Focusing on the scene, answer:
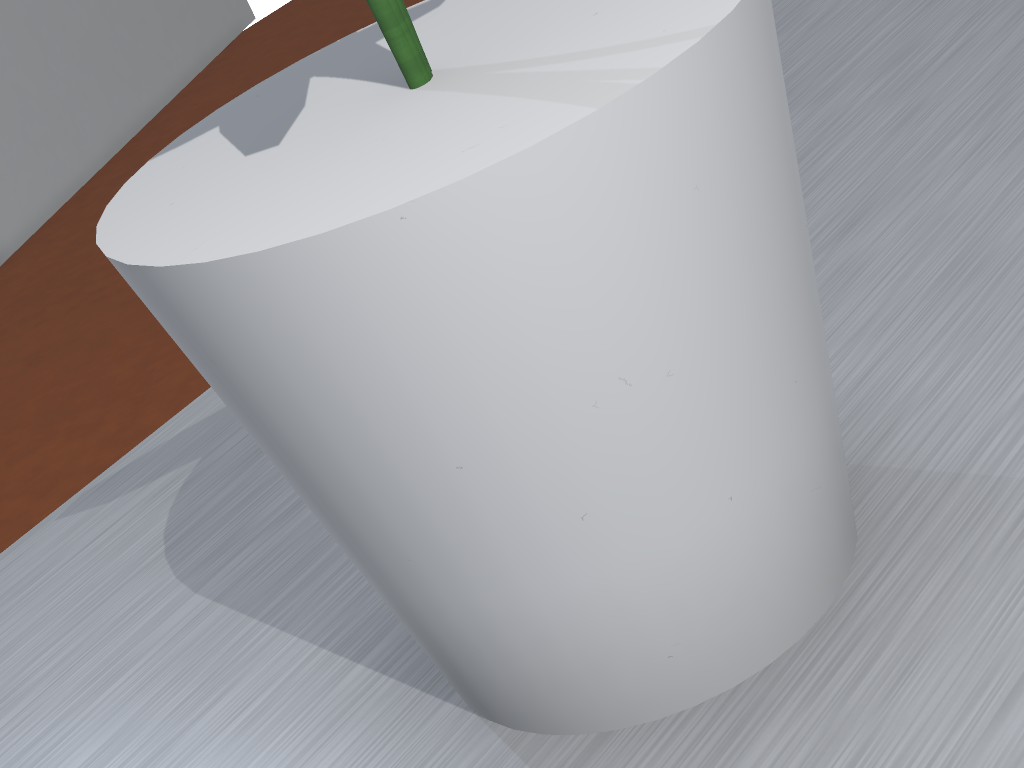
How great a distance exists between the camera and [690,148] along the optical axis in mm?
272

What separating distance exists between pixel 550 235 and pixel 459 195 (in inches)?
0.66

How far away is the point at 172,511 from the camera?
0.496 metres

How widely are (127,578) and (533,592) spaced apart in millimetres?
200

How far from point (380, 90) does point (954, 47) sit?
1.015 ft

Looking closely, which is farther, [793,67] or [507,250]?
[793,67]

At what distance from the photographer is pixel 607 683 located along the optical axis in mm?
318

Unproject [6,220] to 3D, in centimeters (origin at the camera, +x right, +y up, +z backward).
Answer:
(-131.2, 42.4, -437.8)

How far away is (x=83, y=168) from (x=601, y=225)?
4680 millimetres

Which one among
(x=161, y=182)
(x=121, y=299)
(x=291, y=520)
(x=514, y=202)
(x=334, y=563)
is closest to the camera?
(x=514, y=202)

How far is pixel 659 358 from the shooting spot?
28.3 centimetres

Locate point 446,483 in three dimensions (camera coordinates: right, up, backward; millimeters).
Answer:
(-11, -17, -290)

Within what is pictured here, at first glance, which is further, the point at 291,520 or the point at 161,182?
the point at 291,520

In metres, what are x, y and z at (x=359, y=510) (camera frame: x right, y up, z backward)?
(-0.028, -0.023, -0.305)

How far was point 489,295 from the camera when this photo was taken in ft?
0.874

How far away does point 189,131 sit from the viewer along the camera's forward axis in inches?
14.02

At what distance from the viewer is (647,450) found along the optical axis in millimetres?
290

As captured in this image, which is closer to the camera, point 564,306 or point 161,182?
point 564,306

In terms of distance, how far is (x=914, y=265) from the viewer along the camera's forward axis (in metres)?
0.444

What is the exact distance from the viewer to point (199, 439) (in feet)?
1.758

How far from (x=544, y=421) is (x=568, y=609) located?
0.043 m

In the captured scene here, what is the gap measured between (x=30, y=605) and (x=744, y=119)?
0.935 feet

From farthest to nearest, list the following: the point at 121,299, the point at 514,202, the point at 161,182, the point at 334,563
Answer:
the point at 121,299, the point at 334,563, the point at 161,182, the point at 514,202
